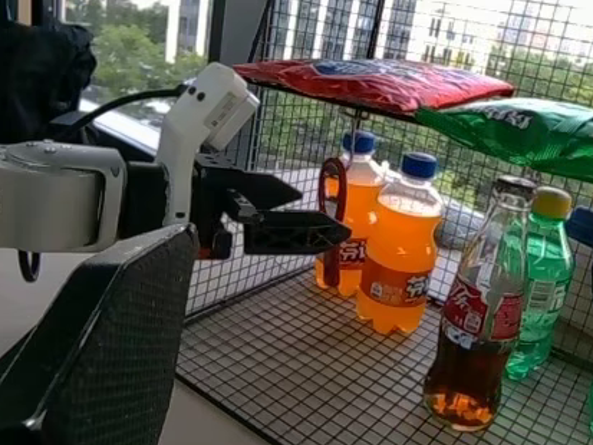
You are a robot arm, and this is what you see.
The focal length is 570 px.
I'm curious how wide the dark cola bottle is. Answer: Roughly 0.049 m
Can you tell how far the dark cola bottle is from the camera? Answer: Roughly 0.368 m
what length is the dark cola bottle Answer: Roughly 0.164 m
